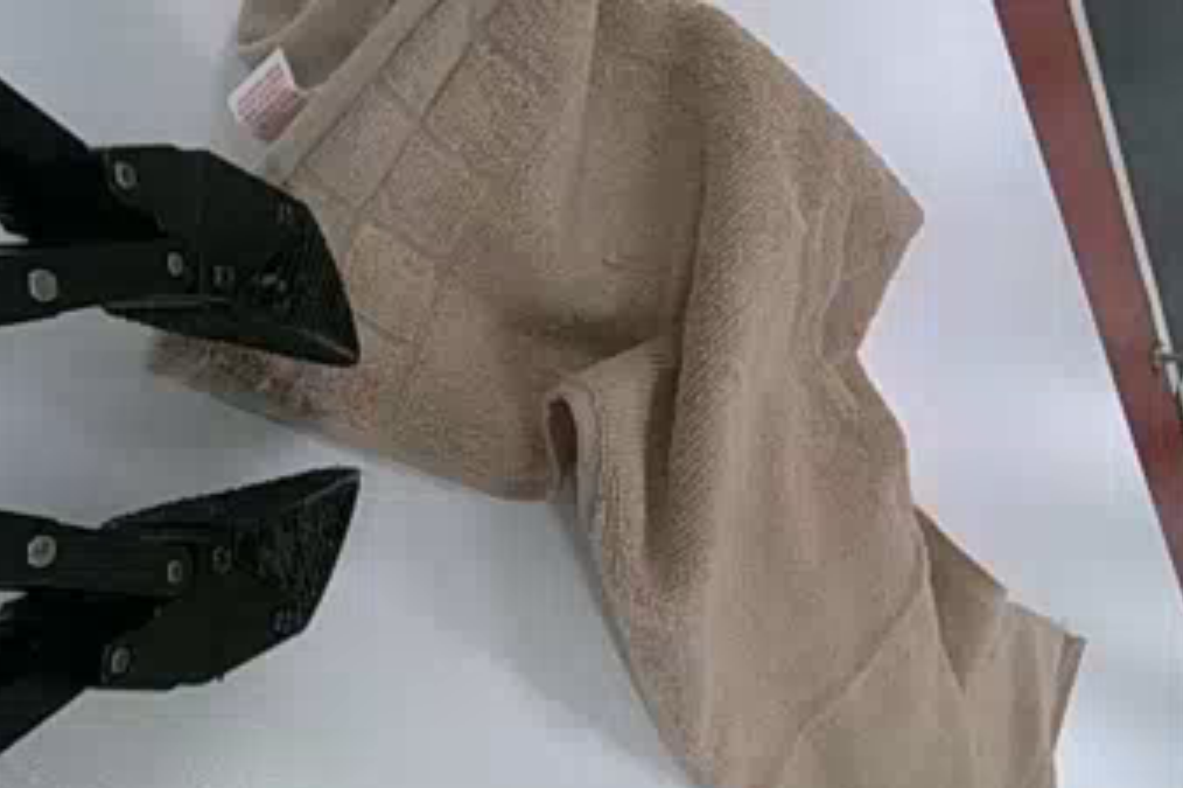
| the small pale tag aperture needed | 0.019 m |
